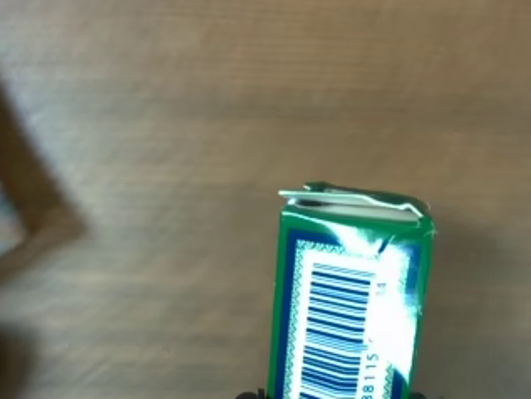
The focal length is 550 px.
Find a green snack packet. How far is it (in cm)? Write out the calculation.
Position in the image: (357, 233)
Endpoints: (272, 350), (412, 358)
Size in pixels = √((412 − 272)² + (358 − 350)²) = 140 px
Physical size ≈ 2.2 cm
Distance = focal length × physical size / size in pixels = 550 × 2.2 / 140 = 8.6 cm
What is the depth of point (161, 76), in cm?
13.6
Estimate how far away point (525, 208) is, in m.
0.14
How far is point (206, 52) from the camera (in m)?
0.14
